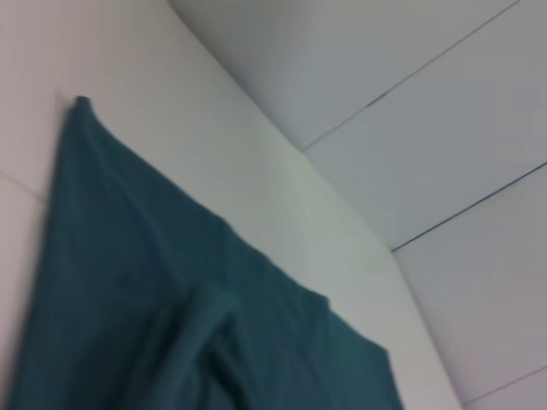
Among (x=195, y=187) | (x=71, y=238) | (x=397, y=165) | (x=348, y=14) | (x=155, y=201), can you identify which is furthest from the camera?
(x=397, y=165)

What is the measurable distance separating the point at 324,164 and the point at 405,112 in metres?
0.188

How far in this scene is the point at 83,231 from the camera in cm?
34.4

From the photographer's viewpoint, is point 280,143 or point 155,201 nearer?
point 155,201

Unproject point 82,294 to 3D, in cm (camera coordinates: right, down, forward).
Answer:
(-11.0, 5.1, 31.2)

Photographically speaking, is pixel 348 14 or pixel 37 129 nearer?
pixel 37 129

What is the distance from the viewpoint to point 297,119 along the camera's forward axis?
3.253 feet

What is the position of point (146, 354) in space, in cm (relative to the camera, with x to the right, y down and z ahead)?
(-7.5, 9.0, 32.3)

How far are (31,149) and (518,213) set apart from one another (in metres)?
1.045

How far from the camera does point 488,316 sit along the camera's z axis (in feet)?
3.476

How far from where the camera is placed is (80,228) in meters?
0.344

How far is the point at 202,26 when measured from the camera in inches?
33.76

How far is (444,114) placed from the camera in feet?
3.375

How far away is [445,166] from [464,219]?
0.157 m

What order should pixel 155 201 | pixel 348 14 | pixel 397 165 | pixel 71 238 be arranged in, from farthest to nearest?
pixel 397 165
pixel 348 14
pixel 155 201
pixel 71 238

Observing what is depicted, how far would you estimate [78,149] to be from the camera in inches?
15.33

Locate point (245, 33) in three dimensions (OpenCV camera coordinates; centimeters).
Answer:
(-3.7, -29.2, 87.1)

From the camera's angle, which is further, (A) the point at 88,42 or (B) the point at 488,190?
(B) the point at 488,190

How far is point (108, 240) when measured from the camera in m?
0.361

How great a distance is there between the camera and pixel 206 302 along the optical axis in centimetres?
35.4

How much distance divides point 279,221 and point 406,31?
439 millimetres

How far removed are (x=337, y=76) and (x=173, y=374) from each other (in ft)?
2.434

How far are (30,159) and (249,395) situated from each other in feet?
0.702
